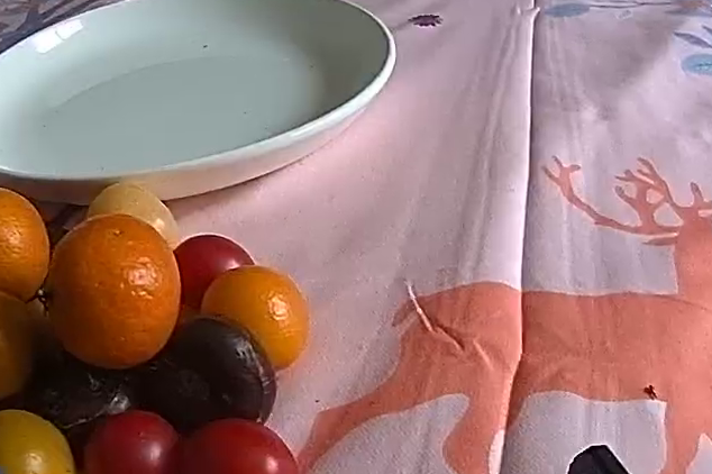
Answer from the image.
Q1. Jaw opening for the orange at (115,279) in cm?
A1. 3.9 cm.

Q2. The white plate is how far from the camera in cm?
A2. 41.1 cm.

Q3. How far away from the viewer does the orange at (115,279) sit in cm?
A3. 18.7 cm.

